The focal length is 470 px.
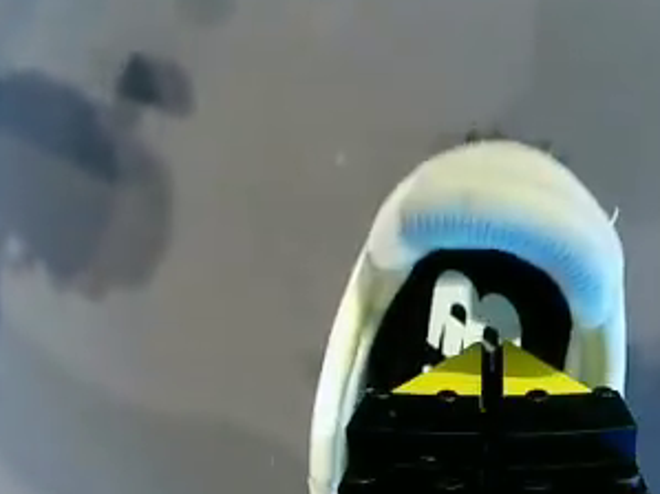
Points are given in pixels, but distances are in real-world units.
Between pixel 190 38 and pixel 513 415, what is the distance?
23.1 cm

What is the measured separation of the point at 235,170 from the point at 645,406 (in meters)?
0.209

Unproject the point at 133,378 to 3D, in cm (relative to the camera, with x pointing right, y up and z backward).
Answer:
(-11.0, -7.1, -22.8)

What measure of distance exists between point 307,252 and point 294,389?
60 mm

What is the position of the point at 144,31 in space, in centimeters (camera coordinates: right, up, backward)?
(-11.7, 11.3, -23.6)

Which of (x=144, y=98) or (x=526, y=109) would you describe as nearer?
(x=526, y=109)

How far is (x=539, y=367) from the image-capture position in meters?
0.088

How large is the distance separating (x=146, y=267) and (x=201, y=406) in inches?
2.79

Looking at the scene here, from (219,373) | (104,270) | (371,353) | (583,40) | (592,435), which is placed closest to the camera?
(592,435)

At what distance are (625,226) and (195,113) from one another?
0.206 meters

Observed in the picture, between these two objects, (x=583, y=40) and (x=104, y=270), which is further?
(x=104, y=270)

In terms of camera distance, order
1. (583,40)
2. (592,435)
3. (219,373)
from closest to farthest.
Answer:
(592,435) → (583,40) → (219,373)

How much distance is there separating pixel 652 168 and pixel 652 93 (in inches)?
1.39

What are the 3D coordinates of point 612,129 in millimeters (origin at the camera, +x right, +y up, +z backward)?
(116, 48, -163)

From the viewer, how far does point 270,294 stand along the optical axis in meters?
0.204

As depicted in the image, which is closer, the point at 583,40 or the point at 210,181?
the point at 583,40

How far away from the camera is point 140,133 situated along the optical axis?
0.757 ft

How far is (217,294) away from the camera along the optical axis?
21.2cm

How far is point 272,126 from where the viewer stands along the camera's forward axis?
20.7cm

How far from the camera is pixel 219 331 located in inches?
8.34

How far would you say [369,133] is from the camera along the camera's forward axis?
0.194 meters

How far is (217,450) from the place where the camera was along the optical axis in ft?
0.697

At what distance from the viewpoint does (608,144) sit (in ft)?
0.537
